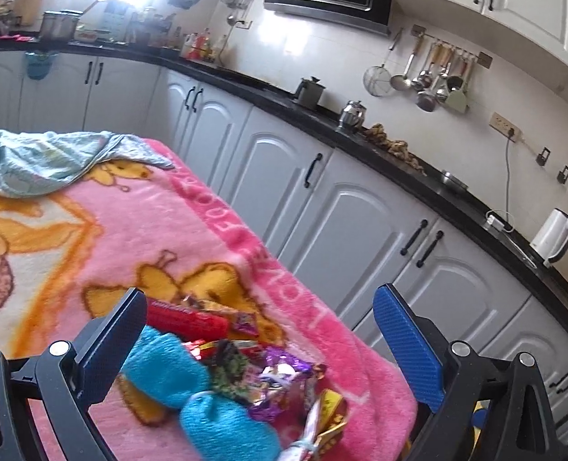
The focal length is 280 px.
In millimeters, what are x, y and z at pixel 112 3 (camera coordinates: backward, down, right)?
(-1125, -1541, -1123)

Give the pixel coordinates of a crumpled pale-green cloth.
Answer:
(0, 159)

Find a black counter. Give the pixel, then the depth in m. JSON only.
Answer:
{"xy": [383, 157], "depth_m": 0.758}

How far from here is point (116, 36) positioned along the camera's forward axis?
4.329 feet

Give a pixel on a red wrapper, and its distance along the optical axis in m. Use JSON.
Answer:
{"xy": [185, 320], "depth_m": 0.241}

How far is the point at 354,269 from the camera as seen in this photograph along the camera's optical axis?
889 millimetres

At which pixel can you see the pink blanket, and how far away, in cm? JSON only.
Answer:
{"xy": [176, 245], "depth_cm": 36.3}

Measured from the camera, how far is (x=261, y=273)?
401 millimetres

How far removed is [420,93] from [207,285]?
1.304 meters

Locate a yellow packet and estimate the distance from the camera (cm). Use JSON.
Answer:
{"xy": [320, 425], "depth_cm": 19.7}

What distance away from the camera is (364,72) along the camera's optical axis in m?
1.241

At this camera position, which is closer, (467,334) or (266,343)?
(266,343)

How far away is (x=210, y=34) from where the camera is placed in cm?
173.8

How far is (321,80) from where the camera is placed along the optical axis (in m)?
1.392

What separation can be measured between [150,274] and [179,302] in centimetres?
5.3

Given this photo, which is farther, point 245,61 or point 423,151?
point 245,61

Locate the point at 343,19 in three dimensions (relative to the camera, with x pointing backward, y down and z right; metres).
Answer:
(-1.164, -1.128, 0.358)

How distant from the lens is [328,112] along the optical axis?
136.9cm

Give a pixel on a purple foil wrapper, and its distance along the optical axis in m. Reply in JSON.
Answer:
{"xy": [284, 384], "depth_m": 0.215}

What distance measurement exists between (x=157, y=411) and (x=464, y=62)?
1.534m

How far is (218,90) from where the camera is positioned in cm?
110.8

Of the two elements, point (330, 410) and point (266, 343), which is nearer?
point (330, 410)

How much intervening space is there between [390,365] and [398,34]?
4.806 ft
